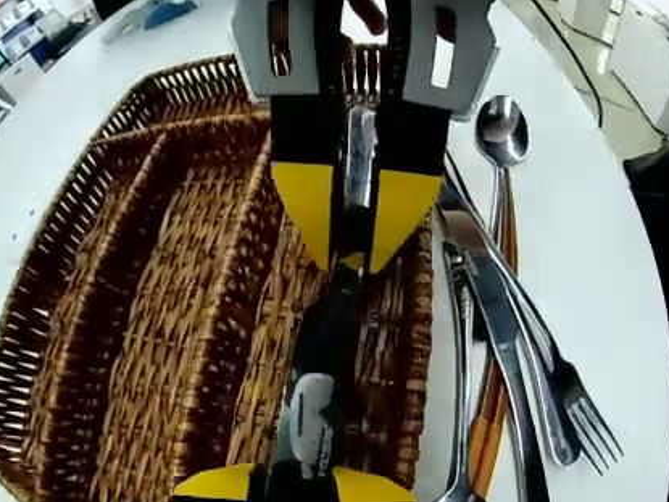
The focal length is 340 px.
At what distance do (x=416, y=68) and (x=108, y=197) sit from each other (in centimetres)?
26.9

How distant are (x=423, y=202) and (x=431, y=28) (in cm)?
6.2

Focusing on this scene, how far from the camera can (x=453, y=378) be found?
17.1 centimetres

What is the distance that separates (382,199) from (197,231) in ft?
0.504

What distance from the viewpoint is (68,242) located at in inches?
8.64

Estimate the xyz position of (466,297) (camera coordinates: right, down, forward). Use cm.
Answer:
(7.8, 2.5, 19.0)

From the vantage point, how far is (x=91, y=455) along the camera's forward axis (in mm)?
146

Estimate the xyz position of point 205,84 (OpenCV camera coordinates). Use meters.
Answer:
(-0.118, -0.166, 0.287)

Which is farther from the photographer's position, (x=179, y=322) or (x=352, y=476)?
(x=179, y=322)

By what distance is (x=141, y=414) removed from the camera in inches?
6.53

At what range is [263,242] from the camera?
0.199m

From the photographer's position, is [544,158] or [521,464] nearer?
[521,464]

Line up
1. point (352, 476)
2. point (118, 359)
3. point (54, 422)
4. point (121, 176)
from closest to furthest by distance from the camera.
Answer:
point (352, 476)
point (54, 422)
point (118, 359)
point (121, 176)

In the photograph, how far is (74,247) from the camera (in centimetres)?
22.4

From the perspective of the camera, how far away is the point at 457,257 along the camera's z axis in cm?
20.5

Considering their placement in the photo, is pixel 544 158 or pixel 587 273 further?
pixel 544 158

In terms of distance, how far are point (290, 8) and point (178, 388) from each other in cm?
19.5

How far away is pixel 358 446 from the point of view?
0.470 feet

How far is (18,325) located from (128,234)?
0.116m

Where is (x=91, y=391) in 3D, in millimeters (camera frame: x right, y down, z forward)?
(-154, 85, 162)

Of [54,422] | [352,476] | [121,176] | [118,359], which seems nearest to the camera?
[352,476]

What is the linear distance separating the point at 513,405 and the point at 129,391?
228mm

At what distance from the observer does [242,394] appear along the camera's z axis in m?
0.168
